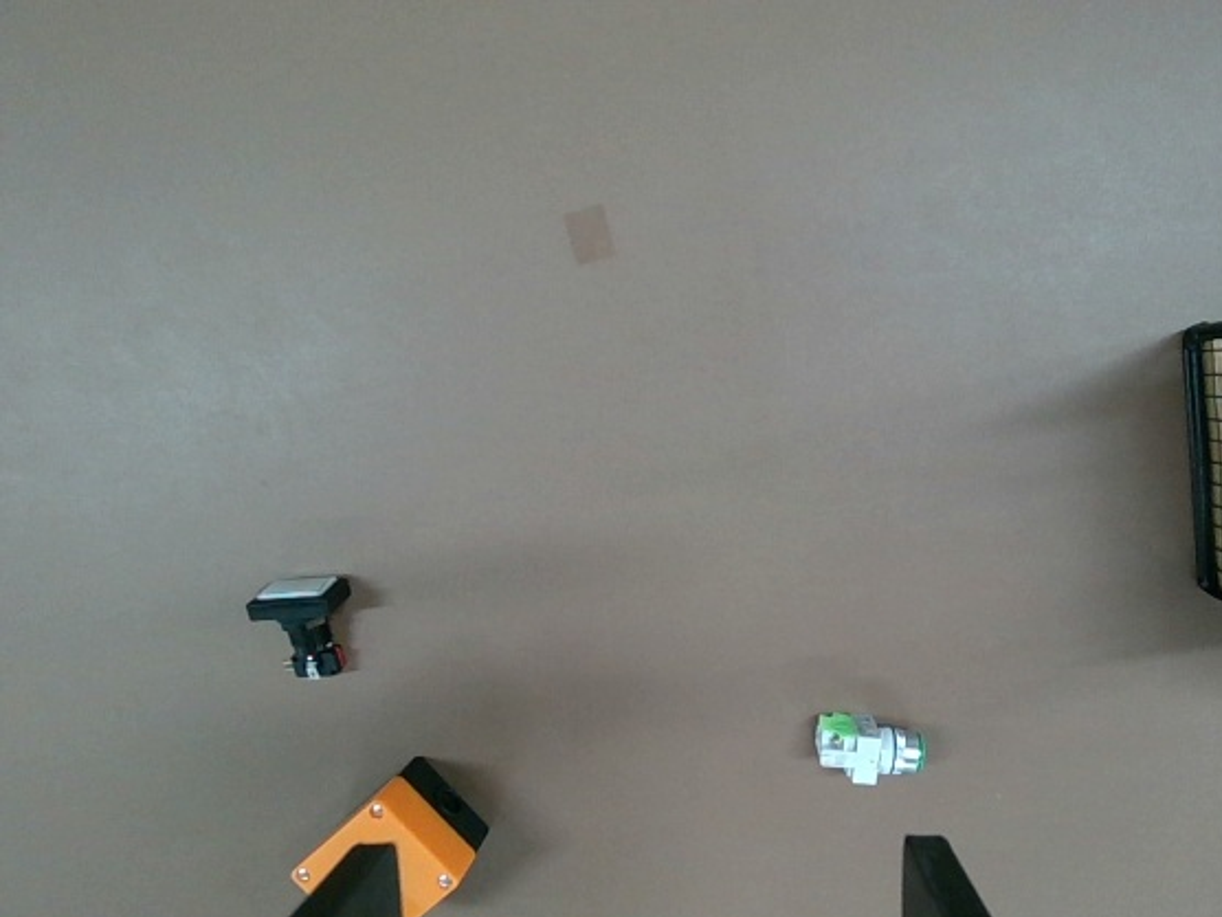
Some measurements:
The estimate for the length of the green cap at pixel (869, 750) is 69 millimetres.
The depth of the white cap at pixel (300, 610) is 506 millimetres.
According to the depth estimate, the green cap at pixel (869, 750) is 501 millimetres from the camera.
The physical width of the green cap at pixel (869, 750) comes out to 43 millimetres.
